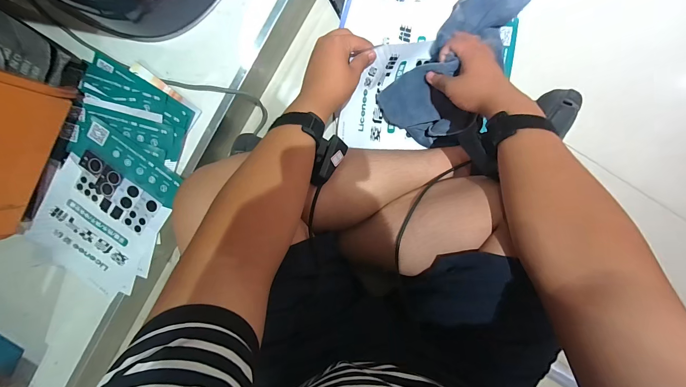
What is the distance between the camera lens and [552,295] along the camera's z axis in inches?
11.29

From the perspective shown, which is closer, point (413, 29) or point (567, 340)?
point (567, 340)

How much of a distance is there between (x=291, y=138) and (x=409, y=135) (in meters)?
0.298

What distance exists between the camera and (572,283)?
0.896 ft

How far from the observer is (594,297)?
25.7 cm

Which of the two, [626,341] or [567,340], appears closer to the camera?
[626,341]

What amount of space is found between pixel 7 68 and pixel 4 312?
432mm

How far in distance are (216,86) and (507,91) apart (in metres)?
0.440

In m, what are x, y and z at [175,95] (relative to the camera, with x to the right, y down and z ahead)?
(-0.282, -0.166, 0.492)

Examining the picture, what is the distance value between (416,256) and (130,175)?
1.637 feet

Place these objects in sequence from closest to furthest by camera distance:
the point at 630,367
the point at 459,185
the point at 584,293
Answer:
the point at 630,367
the point at 584,293
the point at 459,185

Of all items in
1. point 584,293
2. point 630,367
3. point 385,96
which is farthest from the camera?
point 385,96

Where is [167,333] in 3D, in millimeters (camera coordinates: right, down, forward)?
(-129, 103, 214)

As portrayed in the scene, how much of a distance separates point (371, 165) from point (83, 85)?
0.508 meters

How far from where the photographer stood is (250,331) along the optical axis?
0.837 feet

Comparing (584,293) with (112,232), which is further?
(112,232)

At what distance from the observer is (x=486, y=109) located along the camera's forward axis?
38.7 cm

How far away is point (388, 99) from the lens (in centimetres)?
51.5

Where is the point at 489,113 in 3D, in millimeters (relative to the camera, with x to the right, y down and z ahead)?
(194, -106, 385)

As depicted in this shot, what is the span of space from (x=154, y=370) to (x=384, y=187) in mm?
338

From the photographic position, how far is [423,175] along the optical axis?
0.475 metres

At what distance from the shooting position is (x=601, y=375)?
231mm

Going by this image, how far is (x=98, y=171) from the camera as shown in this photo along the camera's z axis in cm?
50.7
